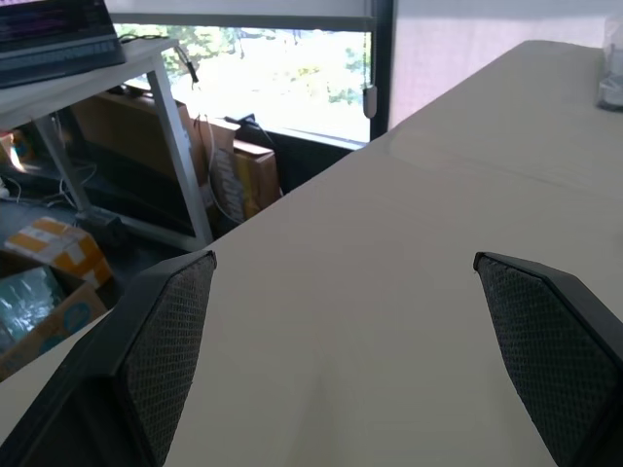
[INFO] the desk at x=99, y=79 distance from viewpoint (inches): 31.6
[INFO] depth to the surface at x=50, y=73 (inches): 31.6
[INFO] 3D dist the desk at x=99, y=79 to the surface at x=66, y=238 (inches): 20.2
[INFO] the surface at x=66, y=238 distance from lens (inches): 43.0
[INFO] measured depth of the surface at x=71, y=250 (inches): 42.7
